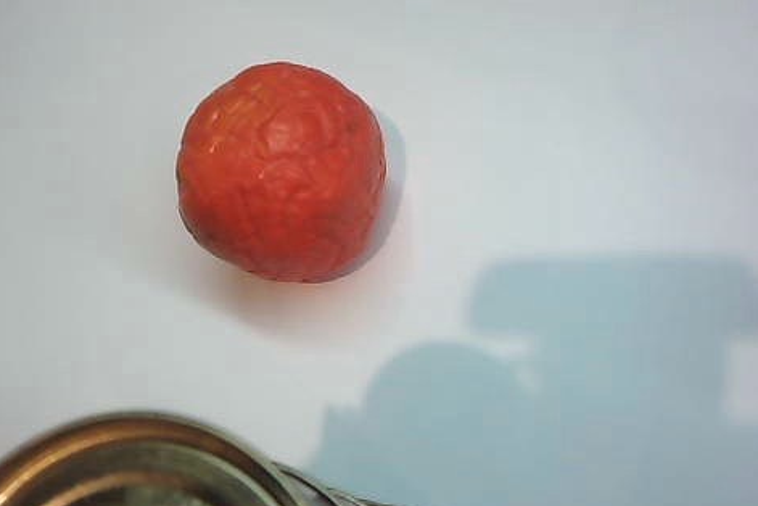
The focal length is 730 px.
Q1. For a 4 cm opening, is the round orange-red fruit narrow enough?
A1. No

